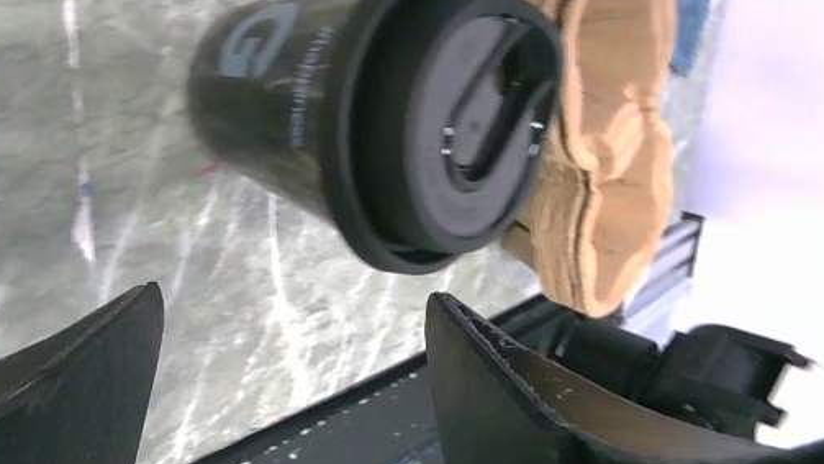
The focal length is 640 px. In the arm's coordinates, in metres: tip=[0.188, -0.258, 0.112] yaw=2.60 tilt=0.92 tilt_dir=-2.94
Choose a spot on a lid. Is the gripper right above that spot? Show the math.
Lid: at (456, 104)
Where the gripper would land: (94, 211)
Offset right in the picture ≈ 0.049 m
Offset up in the picture ≈ 0.043 m
Picture right, in the arm's axes = (cos(yaw), sin(yaw)) = (cos(2.60), sin(2.60)) = (-0.857, 0.516)
Picture up, in the arm's axes = (-sin(yaw), cos(yaw)) = (-0.516, -0.857)
Move = offset right × picture right + offset up × picture up = 0.049 × (-0.857, 0.516) + 0.043 × (-0.516, -0.857) = (-0.064, -0.012) m
Goal = tip + move = (0.188, -0.258) + (-0.064, -0.012) = (0.124, -0.270) m
Length of the move = √((-0.064)² + (-0.012)²) = 0.065 m
Lined up (within 0.02 m)? 0.065 ≥ 0.02, so no
